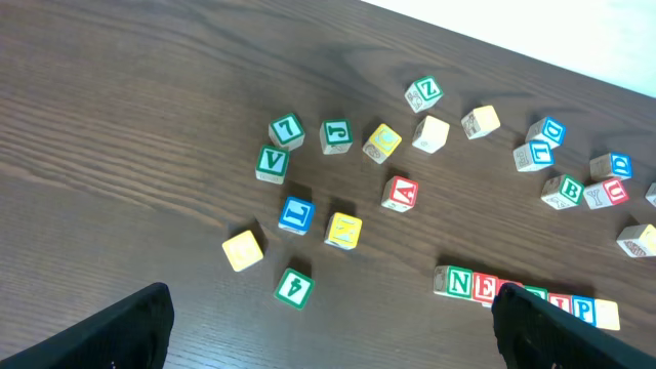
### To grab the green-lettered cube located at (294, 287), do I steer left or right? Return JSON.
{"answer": "left"}

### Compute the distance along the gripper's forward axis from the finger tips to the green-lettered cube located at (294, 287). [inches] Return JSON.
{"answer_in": 6.8}

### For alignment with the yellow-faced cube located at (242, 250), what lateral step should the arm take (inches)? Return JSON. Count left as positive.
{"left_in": 3.3}

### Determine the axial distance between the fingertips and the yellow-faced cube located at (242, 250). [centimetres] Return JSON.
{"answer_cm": 19.0}

